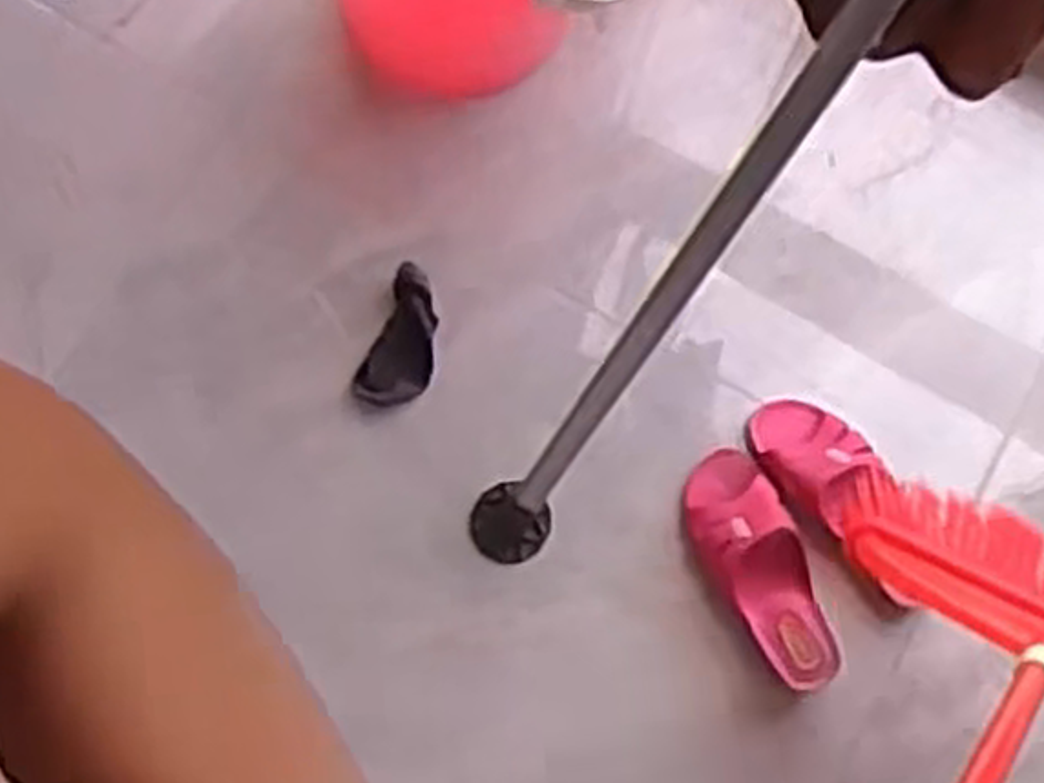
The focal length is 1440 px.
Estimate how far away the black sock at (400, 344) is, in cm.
139.3
